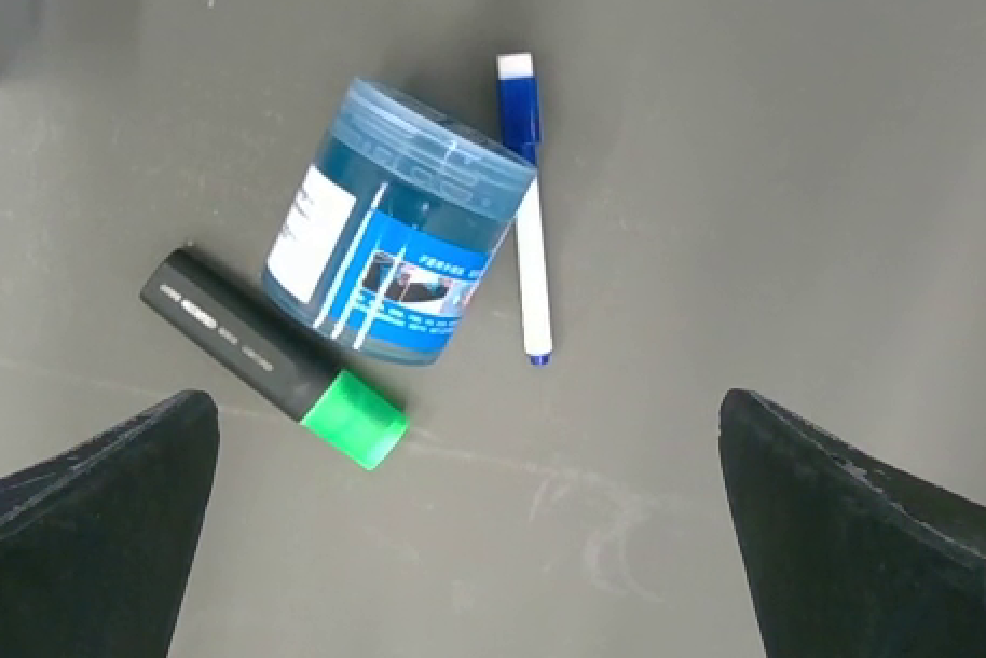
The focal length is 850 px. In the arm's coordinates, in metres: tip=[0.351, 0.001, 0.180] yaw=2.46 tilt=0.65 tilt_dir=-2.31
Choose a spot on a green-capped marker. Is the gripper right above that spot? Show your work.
Green-capped marker: at (275, 357)
Where the gripper would land: (453, 281)
Offset right in the picture ≈ -0.063 m
Offset up in the picture ≈ -0.038 m
Picture right, in the arm's axes = (cos(yaw), sin(yaw)) = (cos(2.46), sin(2.46)) = (-0.777, 0.630)
Picture up, in the arm's axes = (-sin(yaw), cos(yaw)) = (-0.630, -0.777)
Move = offset right × picture right + offset up × picture up = -0.063 × (-0.777, 0.630) + (-0.038) × (-0.630, -0.777) = (0.073, -0.010) m
Goal = tip + move = (0.351, 0.001) + (0.073, -0.010) = (0.424, -0.009) m
Length of the move = √(0.073² + (-0.010)²) = 0.074 m
Lined up (within 0.02 m)? 0.074 ≥ 0.02, so no
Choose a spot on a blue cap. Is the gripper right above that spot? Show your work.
Blue cap: at (518, 102)
Where the gripper would land: (453, 281)
Offset right in the picture ≈ 0.022 m
Offset up in the picture ≈ 0.052 m
Picture right, in the arm's axes = (cos(yaw), sin(yaw)) = (cos(2.46), sin(2.46)) = (-0.777, 0.630)
Picture up, in the arm's axes = (-sin(yaw), cos(yaw)) = (-0.630, -0.777)
Move = offset right × picture right + offset up × picture up = 0.022 × (-0.777, 0.630) + 0.052 × (-0.630, -0.777) = (-0.050, -0.027) m
Goal = tip + move = (0.351, 0.001) + (-0.050, -0.027) = (0.301, -0.026) m
Length of the move = √((-0.050)² + (-0.027)²) = 0.057 m
Lined up (within 0.02 m)? 0.057 ≥ 0.02, so no
